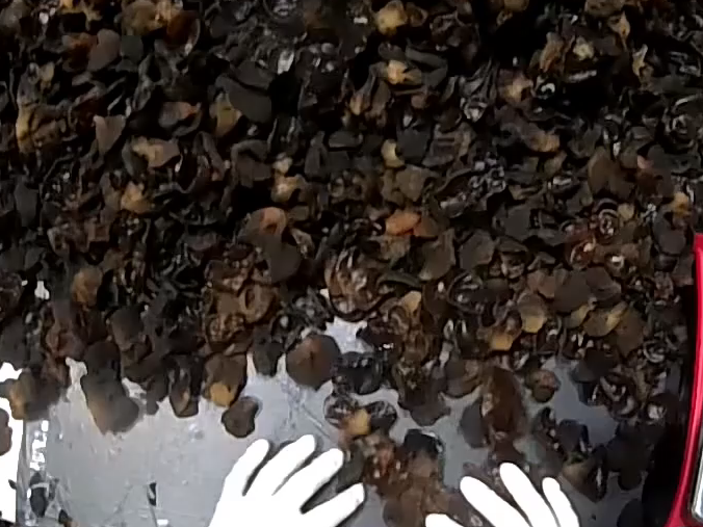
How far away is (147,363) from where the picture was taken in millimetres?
487

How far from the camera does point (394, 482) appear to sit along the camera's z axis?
1.556 ft

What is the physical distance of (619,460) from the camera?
48.7 centimetres

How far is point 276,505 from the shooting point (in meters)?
0.44

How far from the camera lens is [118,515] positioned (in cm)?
48.0
